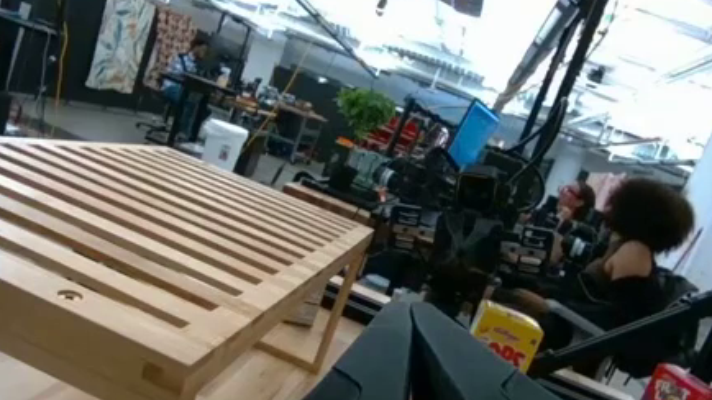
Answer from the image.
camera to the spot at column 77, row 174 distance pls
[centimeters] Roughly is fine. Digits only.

36

